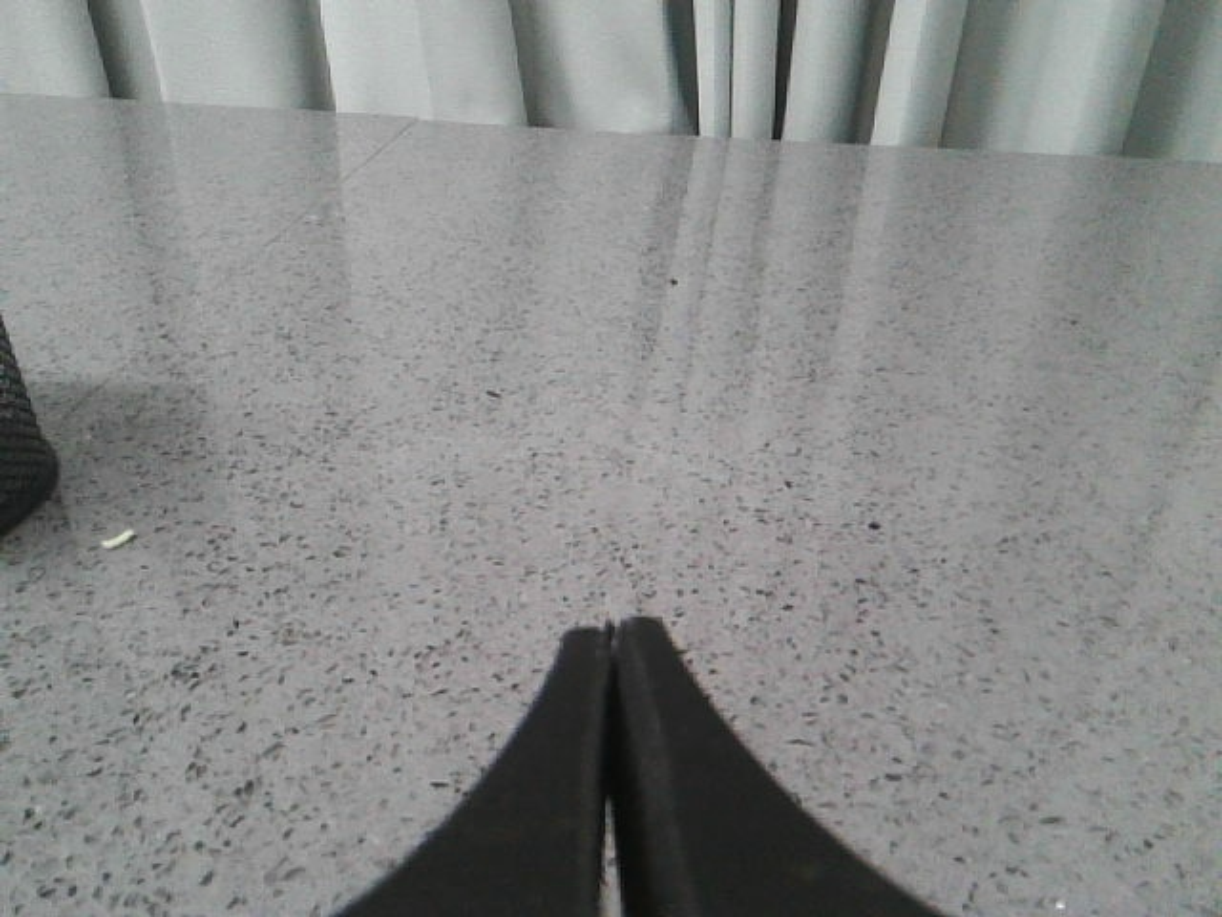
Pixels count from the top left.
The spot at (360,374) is 0.0 centimeters above the work surface.
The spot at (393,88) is 1.6 centimeters above the work surface.
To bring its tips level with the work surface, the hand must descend 5.9 centimeters.
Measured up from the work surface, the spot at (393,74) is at 2.6 centimeters.
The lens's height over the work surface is 14.7 centimeters.
